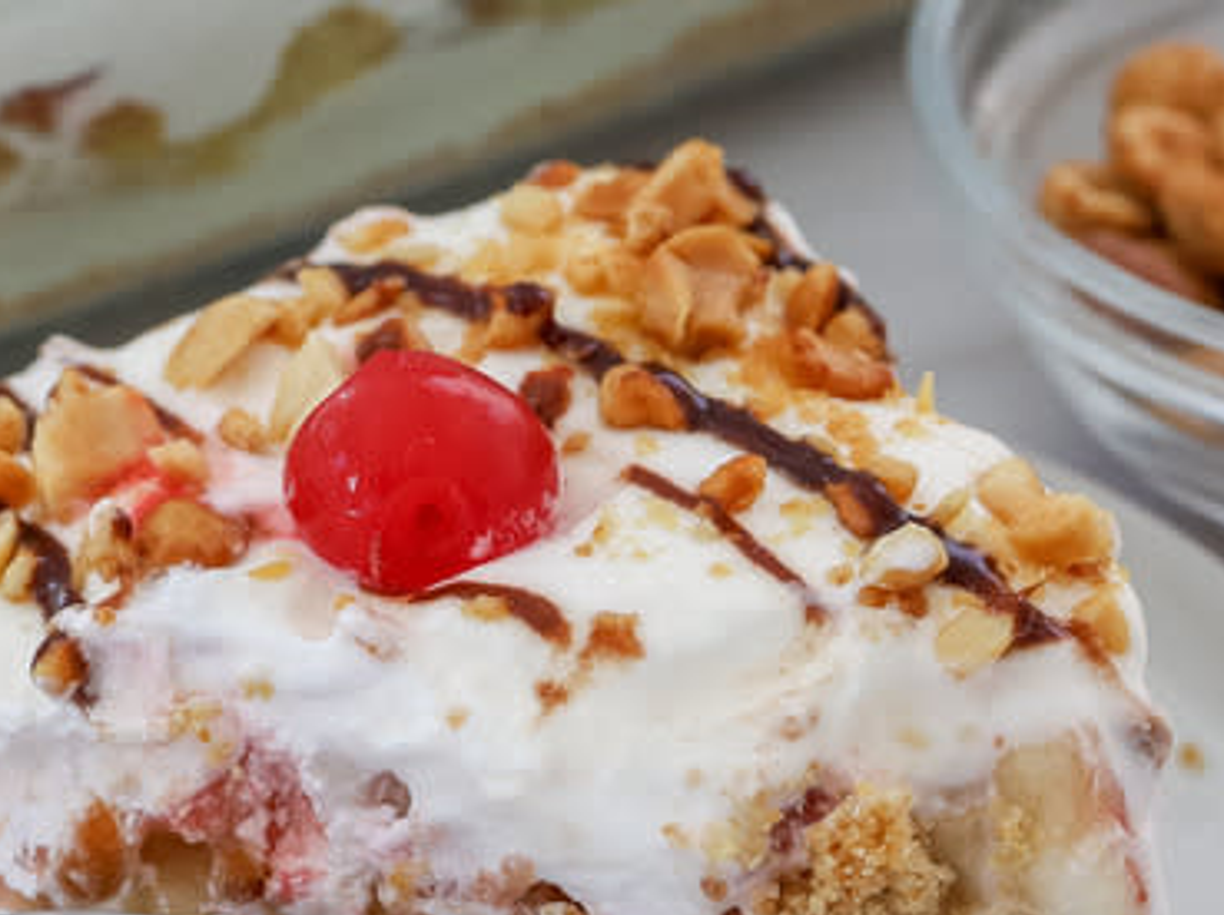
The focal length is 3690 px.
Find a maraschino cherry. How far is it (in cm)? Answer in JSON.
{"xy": [419, 472], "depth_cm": 25.0}
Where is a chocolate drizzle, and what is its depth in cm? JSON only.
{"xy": [728, 429], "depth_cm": 26.3}
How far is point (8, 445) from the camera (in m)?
0.271
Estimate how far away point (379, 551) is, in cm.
25.1
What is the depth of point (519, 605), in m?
0.248
